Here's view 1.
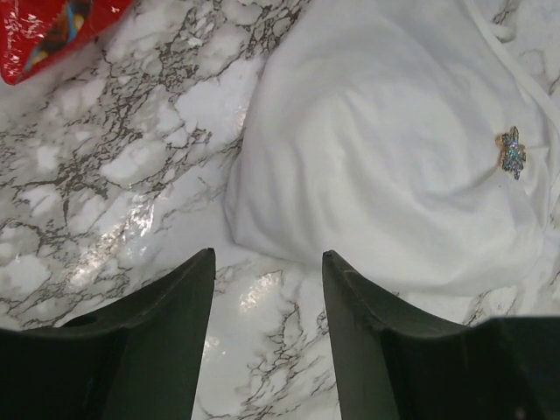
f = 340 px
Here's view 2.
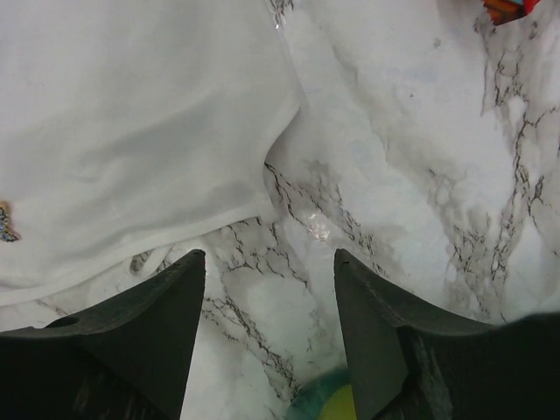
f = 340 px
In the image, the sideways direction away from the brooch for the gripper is right.
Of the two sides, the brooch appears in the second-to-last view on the right.
